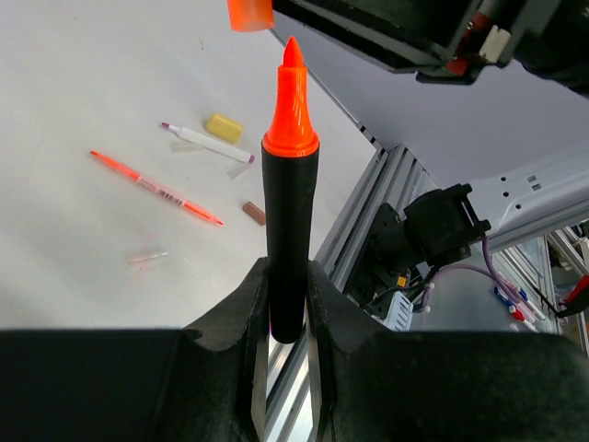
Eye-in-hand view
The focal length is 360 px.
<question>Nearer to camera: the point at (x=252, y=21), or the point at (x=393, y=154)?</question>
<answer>the point at (x=252, y=21)</answer>
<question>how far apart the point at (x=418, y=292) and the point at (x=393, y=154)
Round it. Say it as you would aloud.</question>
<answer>thirty centimetres</answer>
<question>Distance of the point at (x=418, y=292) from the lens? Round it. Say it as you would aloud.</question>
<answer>fifty-four centimetres</answer>
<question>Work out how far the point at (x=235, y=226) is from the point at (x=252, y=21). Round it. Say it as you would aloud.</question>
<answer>twenty-eight centimetres</answer>
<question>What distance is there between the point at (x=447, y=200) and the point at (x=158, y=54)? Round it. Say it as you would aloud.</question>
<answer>thirty-eight centimetres</answer>
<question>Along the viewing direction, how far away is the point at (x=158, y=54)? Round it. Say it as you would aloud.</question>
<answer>forty-three centimetres</answer>
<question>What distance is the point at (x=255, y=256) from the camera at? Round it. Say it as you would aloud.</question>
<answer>thirty-nine centimetres</answer>
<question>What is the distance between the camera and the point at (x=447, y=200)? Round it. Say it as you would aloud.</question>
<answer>forty-one centimetres</answer>
